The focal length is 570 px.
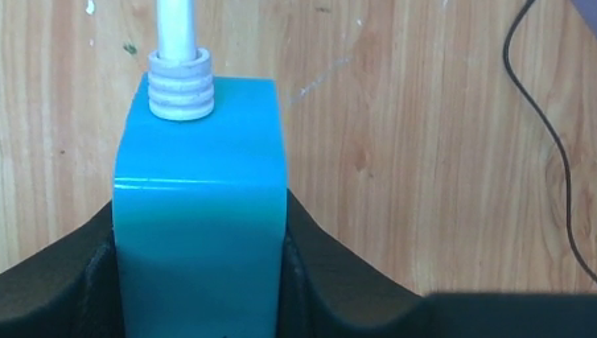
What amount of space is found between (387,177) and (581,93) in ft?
0.329

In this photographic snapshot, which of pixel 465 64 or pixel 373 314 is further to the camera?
pixel 465 64

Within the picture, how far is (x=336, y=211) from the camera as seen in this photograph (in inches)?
10.78

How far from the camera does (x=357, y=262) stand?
0.313 feet

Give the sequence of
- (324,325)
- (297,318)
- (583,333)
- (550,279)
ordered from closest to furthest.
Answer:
(583,333), (324,325), (297,318), (550,279)

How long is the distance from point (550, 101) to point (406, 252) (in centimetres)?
9.9

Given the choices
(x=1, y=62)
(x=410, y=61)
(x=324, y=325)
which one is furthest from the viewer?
(x=410, y=61)

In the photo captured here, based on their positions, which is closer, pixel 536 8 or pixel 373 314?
pixel 373 314

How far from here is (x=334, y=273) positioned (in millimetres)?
89

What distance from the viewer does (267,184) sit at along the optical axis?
0.329ft

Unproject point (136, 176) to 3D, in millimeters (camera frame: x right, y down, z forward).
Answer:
(-28, 1, 96)

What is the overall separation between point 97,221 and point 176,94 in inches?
1.17

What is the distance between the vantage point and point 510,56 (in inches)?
10.73

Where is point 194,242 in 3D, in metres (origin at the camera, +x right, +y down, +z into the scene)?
(-0.019, 0.013, 0.102)

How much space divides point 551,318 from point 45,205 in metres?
0.250

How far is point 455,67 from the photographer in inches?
10.60

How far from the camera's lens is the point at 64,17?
234mm

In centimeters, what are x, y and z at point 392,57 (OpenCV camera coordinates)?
(4.2, -5.1, 26.3)

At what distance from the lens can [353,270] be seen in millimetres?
91

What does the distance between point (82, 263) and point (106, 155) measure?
17.1 cm

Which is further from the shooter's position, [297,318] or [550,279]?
[550,279]

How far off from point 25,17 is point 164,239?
17.8 cm

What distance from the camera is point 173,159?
0.101 metres
